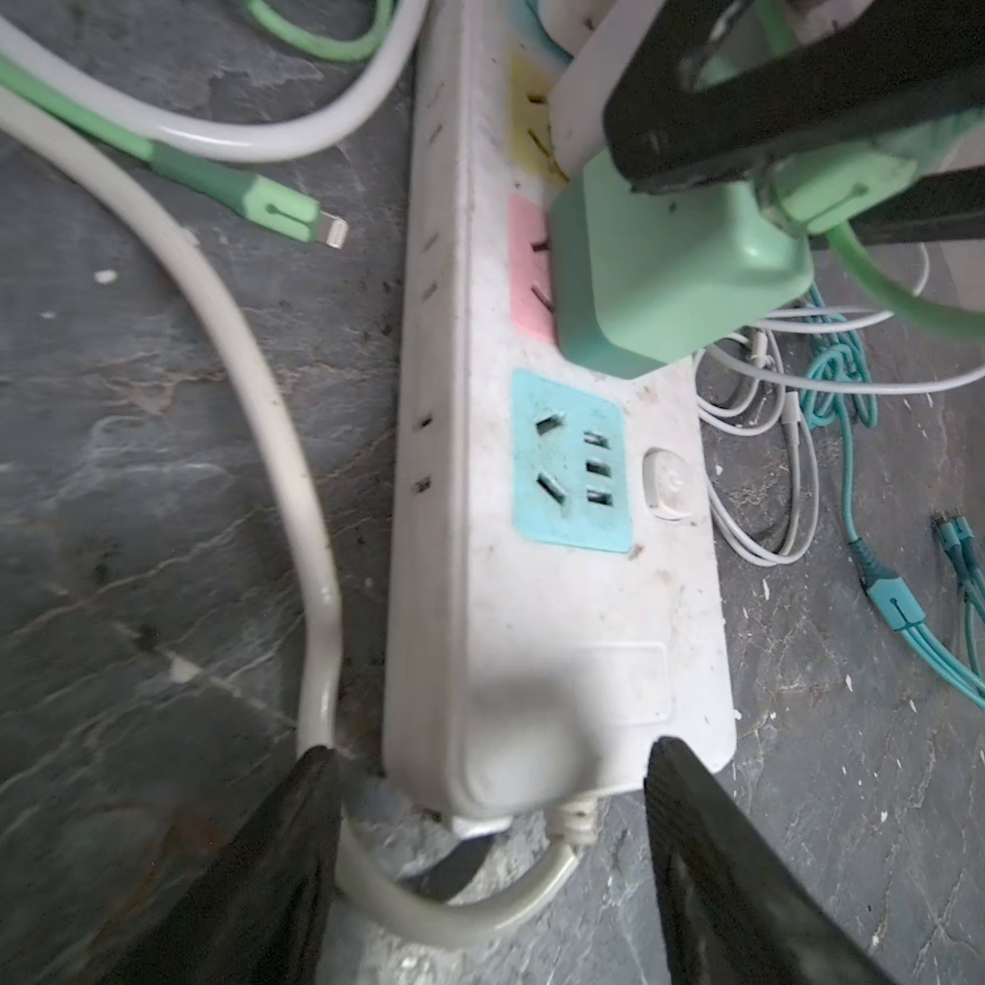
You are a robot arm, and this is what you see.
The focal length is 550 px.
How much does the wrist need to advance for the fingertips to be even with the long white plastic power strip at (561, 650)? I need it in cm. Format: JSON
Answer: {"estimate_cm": 1.8}
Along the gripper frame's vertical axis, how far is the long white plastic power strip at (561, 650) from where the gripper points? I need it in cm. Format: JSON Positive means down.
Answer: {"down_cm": -1.1}
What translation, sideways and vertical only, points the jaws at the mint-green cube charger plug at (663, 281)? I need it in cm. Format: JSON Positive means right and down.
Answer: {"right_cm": 3.1, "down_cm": -7.1}
